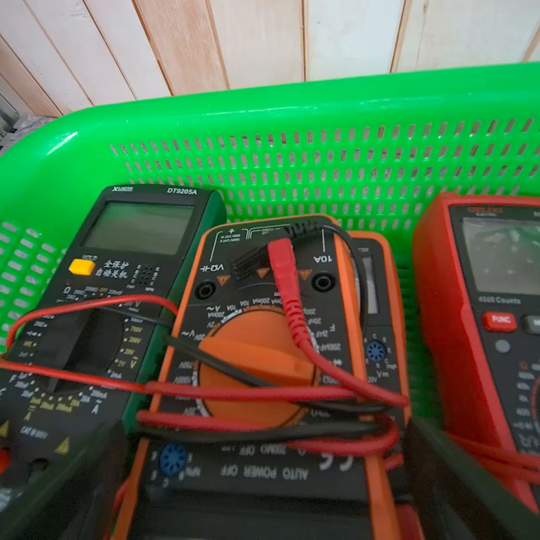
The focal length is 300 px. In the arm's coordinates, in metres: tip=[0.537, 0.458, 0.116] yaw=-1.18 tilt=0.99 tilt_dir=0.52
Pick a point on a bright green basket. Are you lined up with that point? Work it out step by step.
Bright green basket: at (320, 93)
Going straight down, the gripper lands at: (269, 438)
Error right in the image ≈ 0.028 m
Error up in the image ≈ 0.143 m
Image right, in the arm's axes = (cos(yaw), sin(yaw)) = (cos(-1.18), sin(-1.18)) = (0.381, -0.925)
Image up, in the arm's axes = (-sin(yaw), cos(yaw)) = (0.925, 0.381)
Move = error right × image right + error up × image up = 0.028 × (0.381, -0.925) + 0.143 × (0.925, 0.381) = (0.143, 0.029) m
Goal = tip + move = (0.537, 0.458) + (0.143, 0.029) = (0.680, 0.487) m
Distance to move = √(0.143² + 0.029²) = 0.146 m
Lined up (within 0.02 m)? 0.146 ≥ 0.02, so no
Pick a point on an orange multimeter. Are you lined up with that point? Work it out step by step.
Orange multimeter: at (264, 354)
Going straight down, the gripper lands at: (269, 438)
Error right in the image ≈ -0.001 m
Error up in the image ≈ 0.023 m
Image right, in the arm's axes = (cos(yaw), sin(yaw)) = (cos(-1.18), sin(-1.18)) = (0.381, -0.925)
Image up, in the arm's axes = (-sin(yaw), cos(yaw)) = (0.925, 0.381)
Move = error right × image right + error up × image up = -0.001 × (0.381, -0.925) + 0.023 × (0.925, 0.381) = (0.021, 0.010) m
Goal = tip + move = (0.537, 0.458) + (0.021, 0.010) = (0.558, 0.468) m
Distance to move = √(0.021² + 0.010²) = 0.023 m
Lined up (within 0.02 m)? 0.023 ≥ 0.02, so no
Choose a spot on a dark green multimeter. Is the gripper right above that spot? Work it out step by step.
Dark green multimeter: at (97, 335)
Going straight down, the gripper lands at: (269, 438)
Error right in the image ≈ -0.084 m
Error up in the image ≈ 0.040 m
Image right, in the arm's axes = (cos(yaw), sin(yaw)) = (cos(-1.18), sin(-1.18)) = (0.381, -0.925)
Image up, in the arm's axes = (-sin(yaw), cos(yaw)) = (0.925, 0.381)
Move = error right × image right + error up × image up = -0.084 × (0.381, -0.925) + 0.040 × (0.925, 0.381) = (0.005, 0.093) m
Goal = tip + move = (0.537, 0.458) + (0.005, 0.093) = (0.542, 0.551) m
Distance to move = √(0.005² + 0.093²) = 0.093 m
Lined up (within 0.02 m)? 0.093 ≥ 0.02, so no
